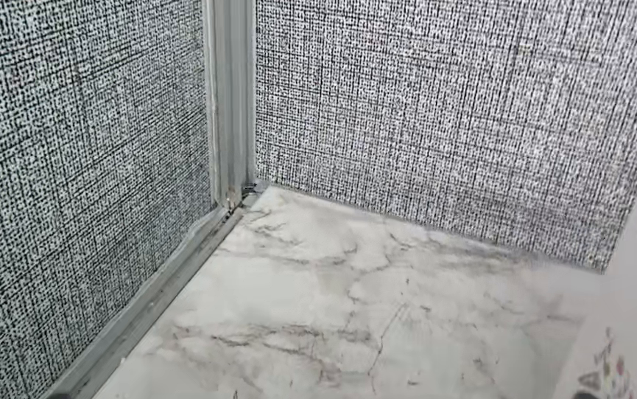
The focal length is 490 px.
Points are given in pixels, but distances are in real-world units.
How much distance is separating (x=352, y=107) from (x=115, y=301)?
0.989ft

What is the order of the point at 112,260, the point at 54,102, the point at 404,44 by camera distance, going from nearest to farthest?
the point at 54,102 → the point at 112,260 → the point at 404,44

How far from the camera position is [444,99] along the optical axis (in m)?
0.502

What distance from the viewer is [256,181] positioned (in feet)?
2.045

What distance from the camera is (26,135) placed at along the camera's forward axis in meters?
0.334

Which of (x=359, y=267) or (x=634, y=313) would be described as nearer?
(x=634, y=313)

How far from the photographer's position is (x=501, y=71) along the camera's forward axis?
470 millimetres

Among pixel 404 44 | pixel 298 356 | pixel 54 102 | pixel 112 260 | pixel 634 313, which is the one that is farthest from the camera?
pixel 404 44

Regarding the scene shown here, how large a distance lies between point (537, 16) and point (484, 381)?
295mm

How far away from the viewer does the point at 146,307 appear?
478 mm

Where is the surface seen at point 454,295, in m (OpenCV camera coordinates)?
(0.120, 0.076, 0.452)

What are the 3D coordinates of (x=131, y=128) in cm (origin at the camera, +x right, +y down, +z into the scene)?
(-16.8, -6.1, 43.7)

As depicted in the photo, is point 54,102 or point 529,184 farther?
point 529,184

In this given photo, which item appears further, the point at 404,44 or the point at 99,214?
the point at 404,44

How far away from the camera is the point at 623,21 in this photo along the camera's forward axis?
0.416 metres

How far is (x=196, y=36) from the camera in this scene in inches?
19.59

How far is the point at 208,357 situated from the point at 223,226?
0.168m

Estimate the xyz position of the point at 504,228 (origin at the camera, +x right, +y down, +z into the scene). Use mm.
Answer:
(201, 26, 541)

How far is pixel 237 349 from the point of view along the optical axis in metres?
0.392

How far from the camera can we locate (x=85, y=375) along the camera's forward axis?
42.3 centimetres

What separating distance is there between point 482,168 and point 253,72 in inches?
10.57

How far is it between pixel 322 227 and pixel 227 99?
6.75 inches

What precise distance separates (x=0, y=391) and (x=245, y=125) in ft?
1.049
